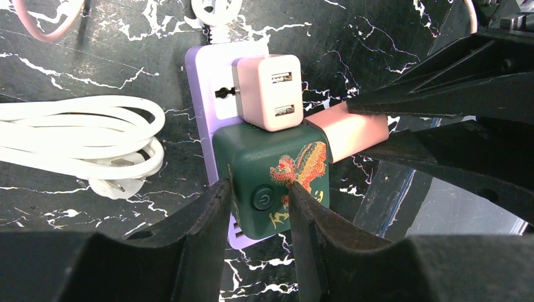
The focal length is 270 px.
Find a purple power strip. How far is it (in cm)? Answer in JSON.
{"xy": [210, 59], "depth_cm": 16.4}
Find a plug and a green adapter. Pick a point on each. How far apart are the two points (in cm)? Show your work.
Plug: pixel (266, 73), depth ≈ 14.1 cm
Green adapter: pixel (266, 160), depth ≈ 13.9 cm
Difference in the image plane ≈ 4.5 cm
Depth difference = 14.1 - 13.9 = 0.2 cm
Distance = √(difference in the image plane² + depth difference²) = √(4.5² + 0.2²) = 4.5 cm
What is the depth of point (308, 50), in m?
0.23
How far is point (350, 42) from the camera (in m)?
0.25
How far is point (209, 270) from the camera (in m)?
0.09
